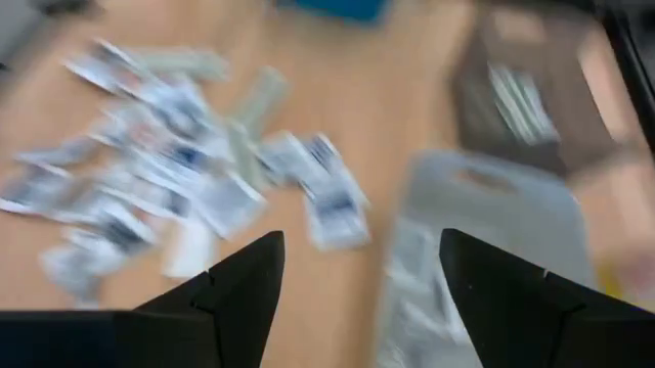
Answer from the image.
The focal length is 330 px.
The approach depth from the fingertips to the white packet near (230, 203) is about 18 cm.
Centering the tool tip on the white packet near (230, 203) calls for a sideways translation of 10 cm left.
